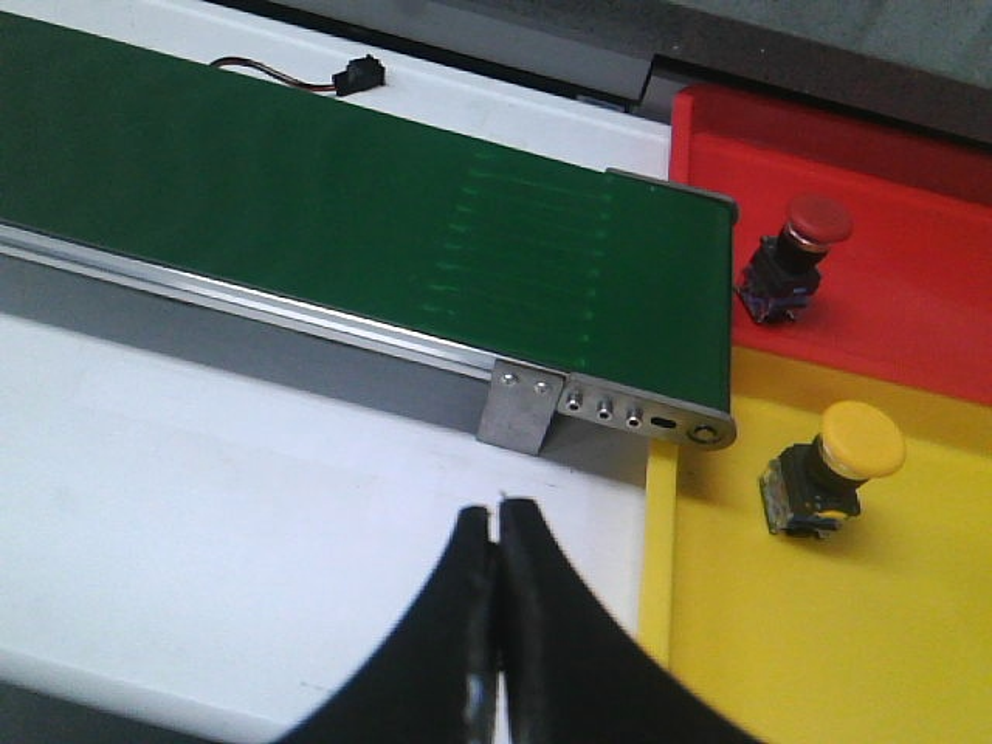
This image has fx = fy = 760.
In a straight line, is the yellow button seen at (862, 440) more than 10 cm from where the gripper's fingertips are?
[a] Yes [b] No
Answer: [a]
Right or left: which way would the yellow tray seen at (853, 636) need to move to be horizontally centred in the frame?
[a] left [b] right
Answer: [a]
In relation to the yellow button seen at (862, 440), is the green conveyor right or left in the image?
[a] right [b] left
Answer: [b]
